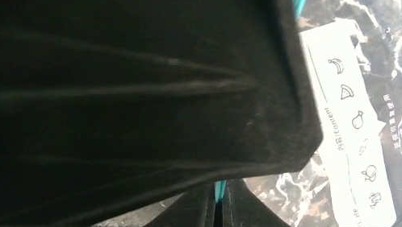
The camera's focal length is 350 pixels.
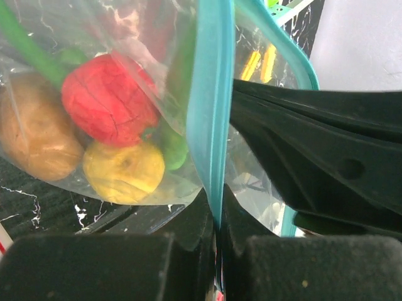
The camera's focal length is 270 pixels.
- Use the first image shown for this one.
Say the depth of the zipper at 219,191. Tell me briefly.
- Approximately 10.9 centimeters.
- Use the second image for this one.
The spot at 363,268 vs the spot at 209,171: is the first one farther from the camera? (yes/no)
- no
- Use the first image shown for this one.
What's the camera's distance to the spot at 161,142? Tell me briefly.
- The depth is 6.5 centimeters.
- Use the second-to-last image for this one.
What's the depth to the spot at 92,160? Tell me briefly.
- I'd estimate 6.2 centimeters.
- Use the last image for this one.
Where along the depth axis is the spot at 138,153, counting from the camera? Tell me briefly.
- It's roughly 24.0 centimeters from the lens.
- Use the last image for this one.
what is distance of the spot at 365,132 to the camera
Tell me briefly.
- I'd estimate 9.4 centimeters.
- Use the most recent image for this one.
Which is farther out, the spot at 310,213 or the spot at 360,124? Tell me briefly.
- That's the spot at 310,213.
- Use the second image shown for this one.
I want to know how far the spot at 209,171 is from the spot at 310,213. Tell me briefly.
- Around 5.7 centimeters, point to point.
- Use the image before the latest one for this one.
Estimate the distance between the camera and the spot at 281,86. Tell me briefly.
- Roughly 6.9 centimeters from the viewpoint.
